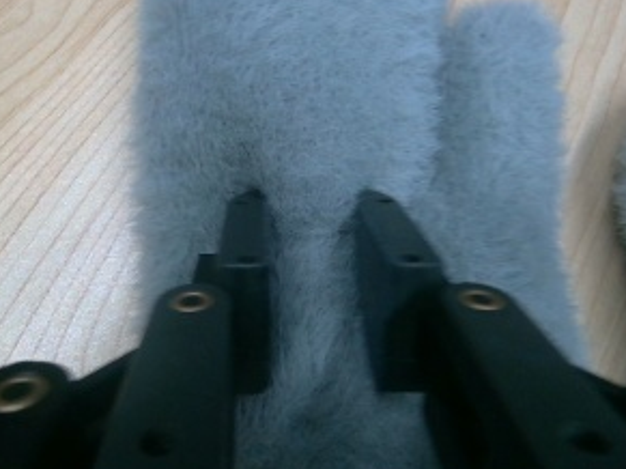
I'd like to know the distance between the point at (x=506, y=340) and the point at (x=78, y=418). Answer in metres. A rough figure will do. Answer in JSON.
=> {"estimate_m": 0.06}
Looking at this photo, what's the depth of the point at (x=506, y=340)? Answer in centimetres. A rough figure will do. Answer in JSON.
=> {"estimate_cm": 7}
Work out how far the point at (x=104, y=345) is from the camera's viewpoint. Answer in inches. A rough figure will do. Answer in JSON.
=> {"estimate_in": 4}
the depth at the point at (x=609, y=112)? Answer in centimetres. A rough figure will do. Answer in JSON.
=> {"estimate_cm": 14}
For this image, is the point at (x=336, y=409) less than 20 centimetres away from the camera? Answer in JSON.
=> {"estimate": true}
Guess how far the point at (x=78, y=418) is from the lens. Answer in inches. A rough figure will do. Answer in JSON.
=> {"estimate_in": 2}
